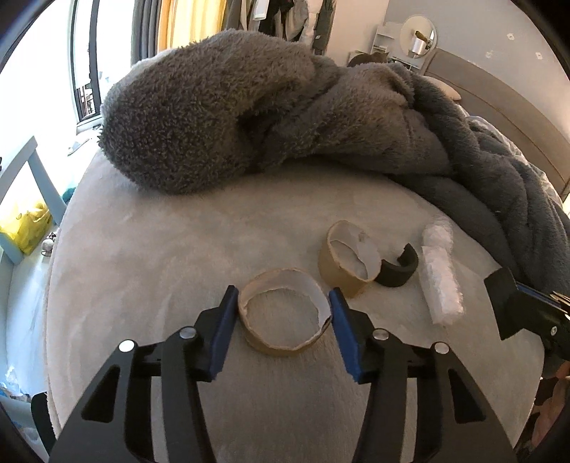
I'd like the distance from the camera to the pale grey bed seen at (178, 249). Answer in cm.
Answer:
13.7 centimetres.
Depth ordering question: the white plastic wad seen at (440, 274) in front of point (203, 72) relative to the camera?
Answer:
no
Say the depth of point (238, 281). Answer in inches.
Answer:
Roughly 5.2 inches from the viewpoint.
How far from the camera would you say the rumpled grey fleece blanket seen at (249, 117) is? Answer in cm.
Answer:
I'd estimate 14.5 centimetres.
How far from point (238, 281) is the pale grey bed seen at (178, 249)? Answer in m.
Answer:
I'd say 0.048 metres.
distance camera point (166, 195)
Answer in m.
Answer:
Estimated at 0.169 metres.
